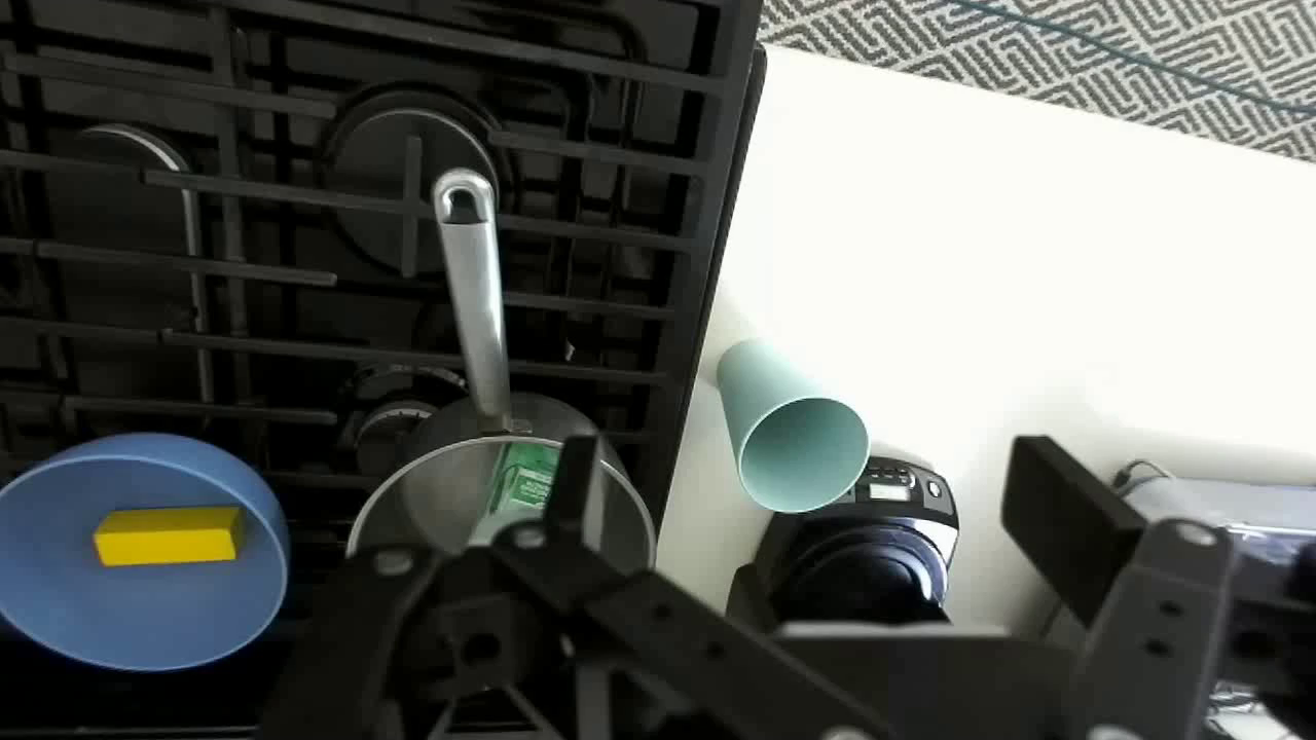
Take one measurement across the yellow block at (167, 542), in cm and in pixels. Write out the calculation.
Physical size ≈ 3.8 cm
Edges: (166, 508), (169, 564)
Size in the image = sqrt((169 - 166)^2 + (564 - 508)^2) = 56 px
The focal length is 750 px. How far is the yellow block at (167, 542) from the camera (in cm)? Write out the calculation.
Depth = focal length * physical size / size in the image = 750 * 3.8 / 56 = 50.9 cm
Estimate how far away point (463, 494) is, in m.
0.557
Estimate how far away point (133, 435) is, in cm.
47.1
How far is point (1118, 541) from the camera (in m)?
0.123
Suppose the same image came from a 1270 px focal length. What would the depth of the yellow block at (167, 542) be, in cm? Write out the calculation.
Depth = focal length * physical size / size in the image = 1270 * 3.8 / 56 = 86.2 cm
